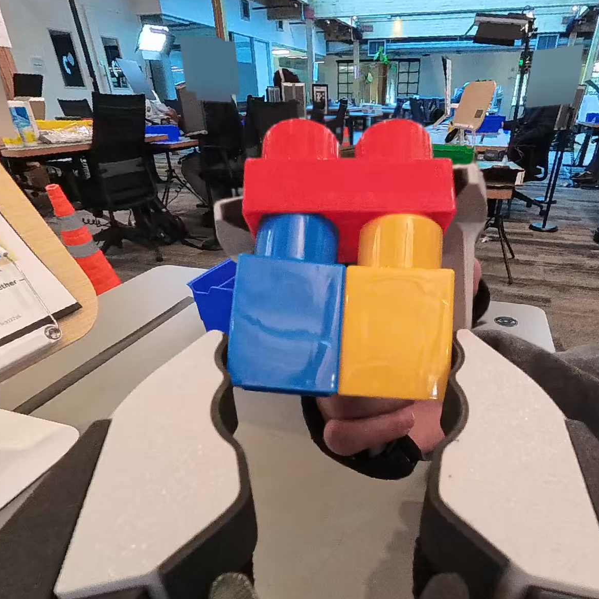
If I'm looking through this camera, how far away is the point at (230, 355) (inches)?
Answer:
about 4.5 in
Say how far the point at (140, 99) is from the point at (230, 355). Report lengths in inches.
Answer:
about 129.4 in
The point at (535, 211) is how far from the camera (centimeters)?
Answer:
about 425.5 cm
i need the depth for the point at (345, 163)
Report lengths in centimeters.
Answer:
about 12.9 cm
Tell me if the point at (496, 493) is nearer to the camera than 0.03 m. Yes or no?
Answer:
no
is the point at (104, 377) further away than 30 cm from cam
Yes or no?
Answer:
yes
